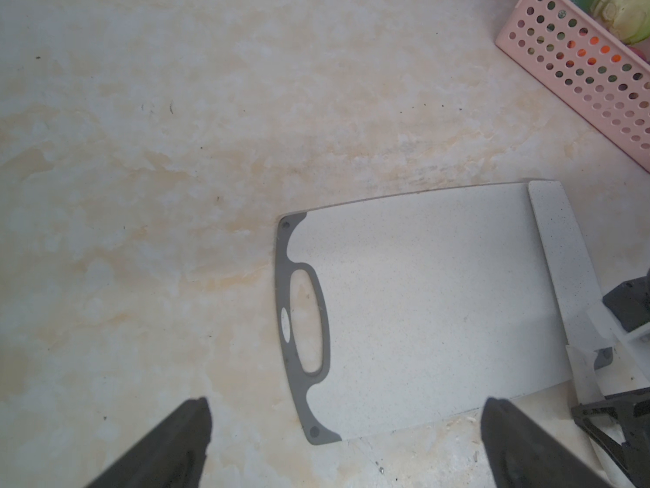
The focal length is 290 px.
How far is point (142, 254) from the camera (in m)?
0.260
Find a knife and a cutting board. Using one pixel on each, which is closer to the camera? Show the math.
Knife: at (561, 254), depth ≈ 32.1 cm
Cutting board: at (430, 303), depth ≈ 28.8 cm
Compare the depths: 28.8 < 32.1
Answer: cutting board
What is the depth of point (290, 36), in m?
0.341
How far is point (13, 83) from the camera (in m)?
0.280
